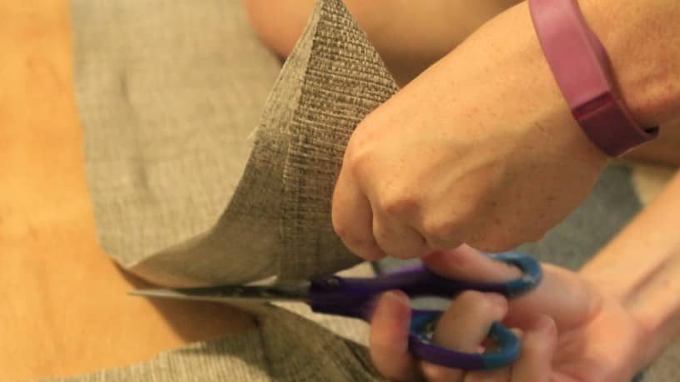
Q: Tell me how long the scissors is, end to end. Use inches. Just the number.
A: 6.4
